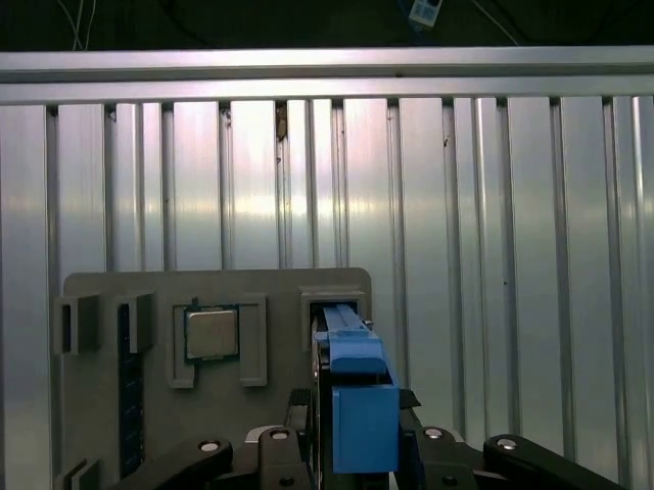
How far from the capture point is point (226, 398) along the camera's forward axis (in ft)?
0.891

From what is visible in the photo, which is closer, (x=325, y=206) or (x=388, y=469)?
(x=388, y=469)

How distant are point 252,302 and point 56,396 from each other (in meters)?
0.153

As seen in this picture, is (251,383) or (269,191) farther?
(269,191)

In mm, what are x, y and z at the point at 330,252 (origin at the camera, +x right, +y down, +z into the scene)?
(4, 2, 286)

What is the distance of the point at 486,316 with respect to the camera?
0.951 ft

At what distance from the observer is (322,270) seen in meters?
0.278

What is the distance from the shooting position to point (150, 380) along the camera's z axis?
27.0 centimetres

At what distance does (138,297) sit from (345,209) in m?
0.149

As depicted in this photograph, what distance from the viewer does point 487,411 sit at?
0.943ft

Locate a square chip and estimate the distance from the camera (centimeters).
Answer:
[212,331], 26.4 centimeters

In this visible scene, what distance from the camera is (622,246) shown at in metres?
0.294

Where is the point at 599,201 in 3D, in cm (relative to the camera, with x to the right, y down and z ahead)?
(20.2, -3.5, 29.5)

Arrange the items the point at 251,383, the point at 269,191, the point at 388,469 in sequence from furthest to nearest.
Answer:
the point at 269,191 → the point at 251,383 → the point at 388,469

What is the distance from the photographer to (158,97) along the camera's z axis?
0.932 feet

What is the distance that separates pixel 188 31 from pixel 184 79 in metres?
0.991

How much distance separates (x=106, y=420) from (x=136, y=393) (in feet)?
0.104

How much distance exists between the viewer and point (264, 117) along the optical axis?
11.31 inches
